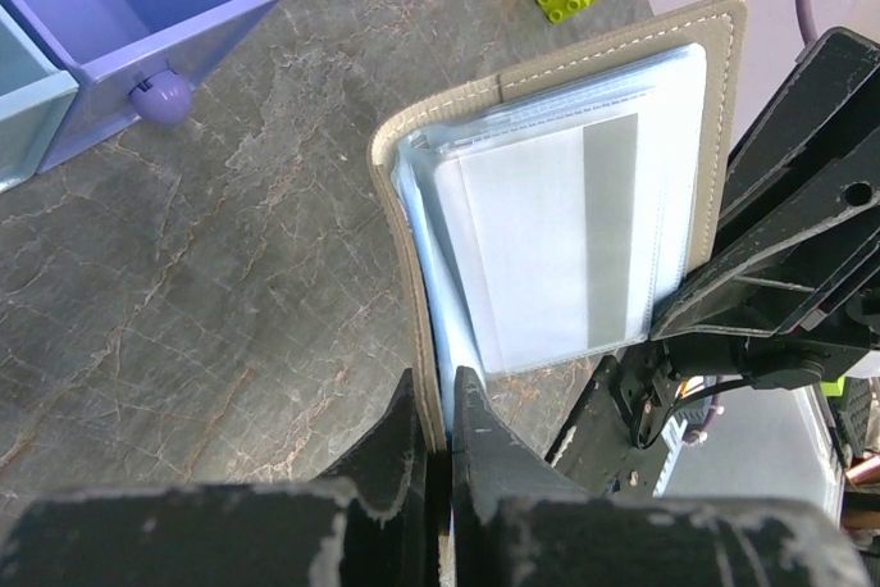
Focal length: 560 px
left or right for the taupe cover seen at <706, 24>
right

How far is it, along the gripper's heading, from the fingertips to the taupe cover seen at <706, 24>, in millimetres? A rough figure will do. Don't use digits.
forty-seven millimetres

